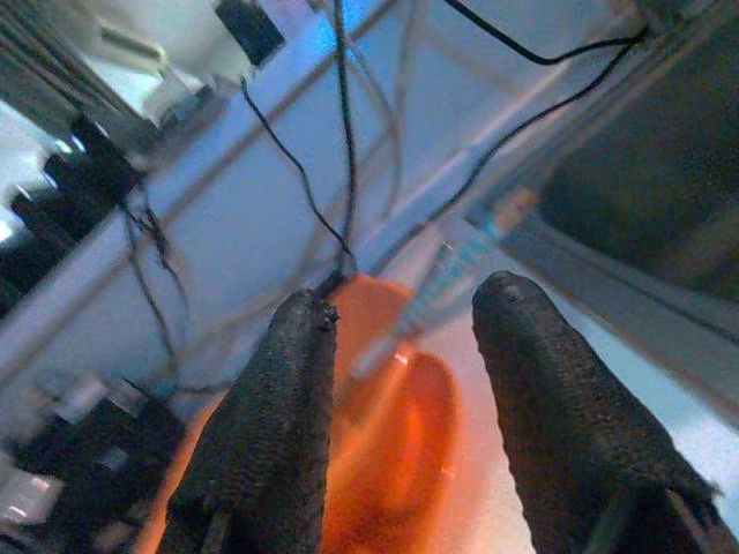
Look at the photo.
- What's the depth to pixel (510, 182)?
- The camera is 17.2 in from pixel (510, 182).
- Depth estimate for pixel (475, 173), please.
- It's roughly 19.9 in from the lens.
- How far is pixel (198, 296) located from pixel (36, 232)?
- ~8.6 in
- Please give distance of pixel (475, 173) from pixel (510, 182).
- About 3.0 in apart.
